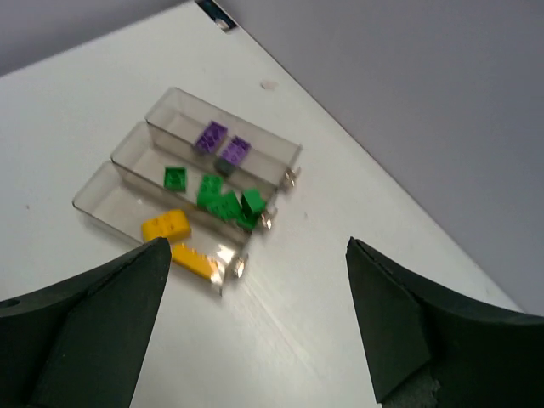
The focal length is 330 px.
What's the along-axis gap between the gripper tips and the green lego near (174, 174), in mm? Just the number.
274
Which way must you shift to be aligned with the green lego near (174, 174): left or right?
left
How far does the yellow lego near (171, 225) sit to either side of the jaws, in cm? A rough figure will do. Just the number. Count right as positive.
-13
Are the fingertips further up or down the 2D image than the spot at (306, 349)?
up
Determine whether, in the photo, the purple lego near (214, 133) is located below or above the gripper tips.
above
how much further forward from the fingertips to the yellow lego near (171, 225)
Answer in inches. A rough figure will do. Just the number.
7
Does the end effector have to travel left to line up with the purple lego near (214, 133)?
yes
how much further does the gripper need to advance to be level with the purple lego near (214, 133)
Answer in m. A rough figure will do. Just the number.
0.35
